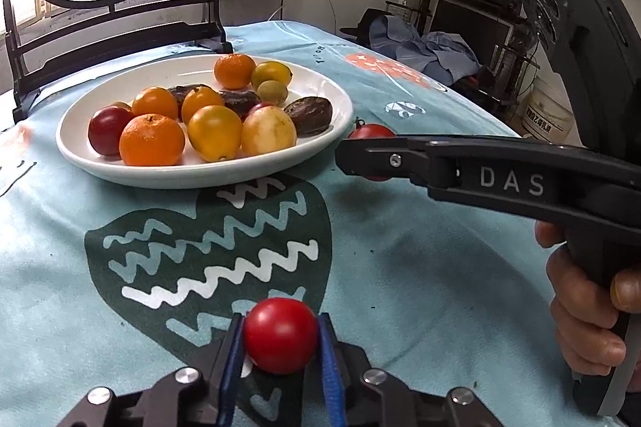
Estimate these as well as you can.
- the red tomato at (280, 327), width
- 2.8 centimetres.
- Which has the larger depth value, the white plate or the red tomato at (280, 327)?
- The white plate.
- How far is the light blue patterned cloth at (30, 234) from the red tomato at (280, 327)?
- 18.1 centimetres.
